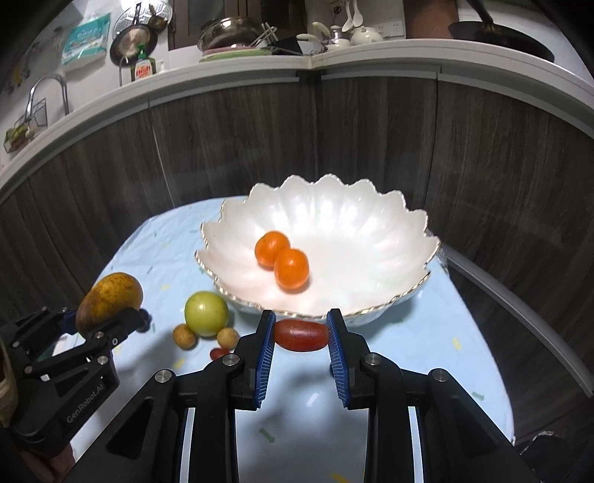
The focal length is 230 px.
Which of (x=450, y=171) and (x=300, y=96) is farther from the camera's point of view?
(x=300, y=96)

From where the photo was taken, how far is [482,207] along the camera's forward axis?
29.2 centimetres

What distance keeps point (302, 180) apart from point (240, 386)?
356 millimetres

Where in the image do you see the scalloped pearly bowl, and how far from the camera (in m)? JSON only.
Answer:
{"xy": [371, 238], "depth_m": 0.327}

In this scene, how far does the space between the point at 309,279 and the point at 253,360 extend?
0.21m

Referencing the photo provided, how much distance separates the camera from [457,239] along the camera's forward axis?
0.36 meters

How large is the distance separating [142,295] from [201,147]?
0.46 metres

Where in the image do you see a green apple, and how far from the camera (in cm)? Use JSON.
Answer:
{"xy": [206, 313], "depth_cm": 20.7}

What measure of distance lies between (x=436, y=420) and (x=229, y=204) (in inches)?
13.19

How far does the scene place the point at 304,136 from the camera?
0.61 metres

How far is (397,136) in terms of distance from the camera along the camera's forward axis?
39.3 cm

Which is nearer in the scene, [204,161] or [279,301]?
[279,301]

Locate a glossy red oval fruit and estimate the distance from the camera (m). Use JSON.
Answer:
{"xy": [302, 335], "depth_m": 0.106}

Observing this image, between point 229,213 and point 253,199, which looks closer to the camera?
point 229,213

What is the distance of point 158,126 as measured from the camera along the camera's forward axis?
1.304 feet

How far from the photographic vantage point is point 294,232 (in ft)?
1.19

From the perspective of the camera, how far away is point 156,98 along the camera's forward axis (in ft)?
1.17

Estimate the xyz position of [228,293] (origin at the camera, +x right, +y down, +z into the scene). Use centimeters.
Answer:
(-6.0, 3.2, 18.3)

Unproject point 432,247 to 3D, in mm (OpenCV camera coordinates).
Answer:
(142, -9, 217)

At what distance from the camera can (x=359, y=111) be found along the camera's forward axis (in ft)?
1.46
